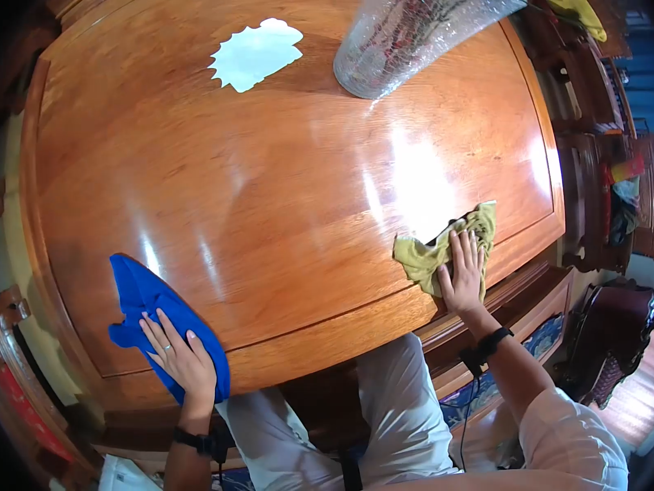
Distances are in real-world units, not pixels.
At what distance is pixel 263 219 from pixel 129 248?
238 mm

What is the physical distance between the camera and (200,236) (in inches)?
13.53

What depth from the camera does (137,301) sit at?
1.055 ft

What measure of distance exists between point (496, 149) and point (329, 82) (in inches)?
15.38

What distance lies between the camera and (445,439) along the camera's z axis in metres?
0.361

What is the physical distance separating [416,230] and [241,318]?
32.9 cm

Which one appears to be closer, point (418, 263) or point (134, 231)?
point (134, 231)

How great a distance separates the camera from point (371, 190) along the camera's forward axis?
39.1 centimetres

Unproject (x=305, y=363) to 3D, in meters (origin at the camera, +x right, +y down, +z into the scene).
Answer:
(-0.041, 0.210, 0.412)

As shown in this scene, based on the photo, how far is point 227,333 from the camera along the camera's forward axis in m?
0.371

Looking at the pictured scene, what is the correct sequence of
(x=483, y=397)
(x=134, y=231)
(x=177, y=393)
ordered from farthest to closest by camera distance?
(x=483, y=397) > (x=177, y=393) > (x=134, y=231)

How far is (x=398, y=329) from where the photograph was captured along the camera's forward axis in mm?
443

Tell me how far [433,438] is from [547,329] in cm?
75.8

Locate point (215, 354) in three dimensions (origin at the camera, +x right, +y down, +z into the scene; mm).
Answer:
(-187, 180, 360)

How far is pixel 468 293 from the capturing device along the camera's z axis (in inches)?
16.26

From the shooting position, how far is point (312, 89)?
0.343 metres

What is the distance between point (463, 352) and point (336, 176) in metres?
0.395

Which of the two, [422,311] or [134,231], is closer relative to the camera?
[134,231]

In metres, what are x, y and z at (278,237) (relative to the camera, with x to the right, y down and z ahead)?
(-0.072, -0.011, 0.368)

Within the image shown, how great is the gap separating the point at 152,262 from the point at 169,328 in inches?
4.23

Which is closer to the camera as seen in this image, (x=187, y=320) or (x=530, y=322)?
(x=187, y=320)

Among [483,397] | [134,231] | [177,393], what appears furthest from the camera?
[483,397]

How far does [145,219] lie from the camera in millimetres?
317
